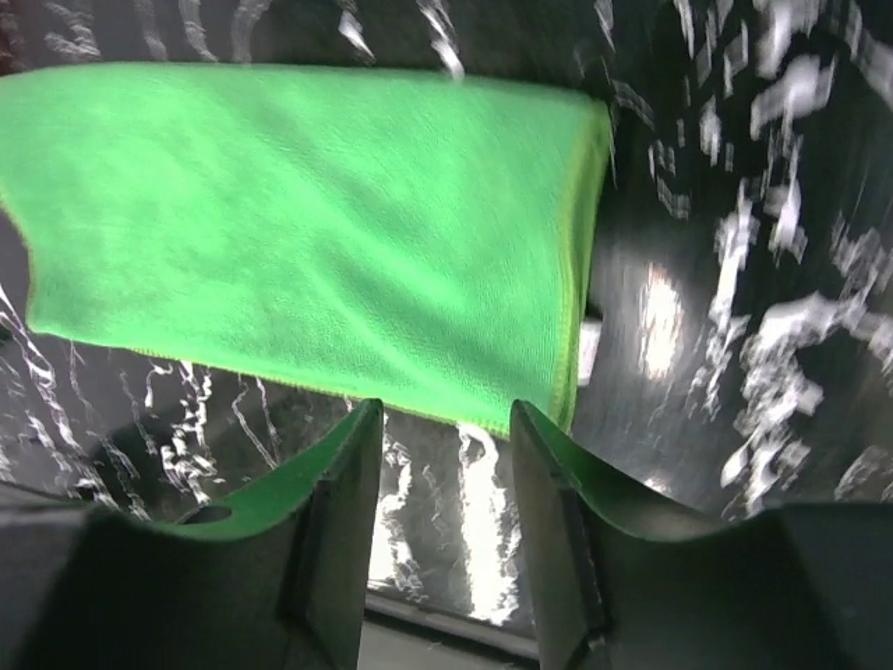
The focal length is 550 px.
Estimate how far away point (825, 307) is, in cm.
18.8
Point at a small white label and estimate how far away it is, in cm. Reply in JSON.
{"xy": [590, 328], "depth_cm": 21.9}
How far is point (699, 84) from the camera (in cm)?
17.3
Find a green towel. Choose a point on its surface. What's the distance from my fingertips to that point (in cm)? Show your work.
Where the fingertips would meet: pixel (445, 412), depth ≈ 14.9 cm
Green towel: pixel (364, 233), depth ≈ 22.1 cm
Forward = object depth − fingertip depth = 22.1 − 14.9 = 7.2 cm
Right of the fingertips ≈ -3.3 cm
Down from the fingertips ≈ -6.3 cm
Straight-line distance = √(forward² + right² + down²) = √(7.2² + (-3.3)² + (-6.3)²) = 10.1 cm
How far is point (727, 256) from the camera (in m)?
0.193
